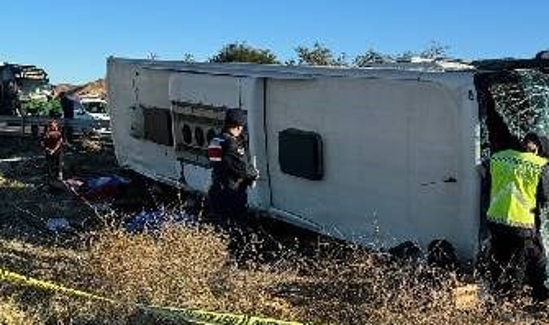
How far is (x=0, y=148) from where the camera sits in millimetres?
24272

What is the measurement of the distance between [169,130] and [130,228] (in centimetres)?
293

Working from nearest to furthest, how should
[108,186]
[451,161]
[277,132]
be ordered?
1. [451,161]
2. [277,132]
3. [108,186]

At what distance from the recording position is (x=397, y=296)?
5736 millimetres

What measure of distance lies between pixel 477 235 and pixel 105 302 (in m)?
3.05

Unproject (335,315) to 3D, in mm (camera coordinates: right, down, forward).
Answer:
(442, 1120, 6317)

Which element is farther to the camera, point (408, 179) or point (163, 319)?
point (408, 179)

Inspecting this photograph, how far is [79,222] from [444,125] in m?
5.95

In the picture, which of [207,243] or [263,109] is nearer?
[207,243]

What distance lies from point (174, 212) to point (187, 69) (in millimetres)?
2134

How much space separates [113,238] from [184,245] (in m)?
0.59

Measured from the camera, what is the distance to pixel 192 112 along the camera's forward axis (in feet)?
37.8

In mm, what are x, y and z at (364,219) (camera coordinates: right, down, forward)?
(894, 562, 8591)

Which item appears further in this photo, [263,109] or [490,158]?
[263,109]

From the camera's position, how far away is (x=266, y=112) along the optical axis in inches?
392

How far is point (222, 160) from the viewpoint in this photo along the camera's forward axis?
9.20m

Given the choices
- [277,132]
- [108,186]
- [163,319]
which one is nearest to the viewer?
[163,319]

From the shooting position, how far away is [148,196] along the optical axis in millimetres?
13520

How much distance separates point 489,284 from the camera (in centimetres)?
698

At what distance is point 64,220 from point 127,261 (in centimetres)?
457

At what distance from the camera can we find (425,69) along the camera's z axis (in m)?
8.02

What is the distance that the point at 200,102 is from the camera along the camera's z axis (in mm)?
11233

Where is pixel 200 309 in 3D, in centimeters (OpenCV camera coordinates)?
(-52, 105, 632)
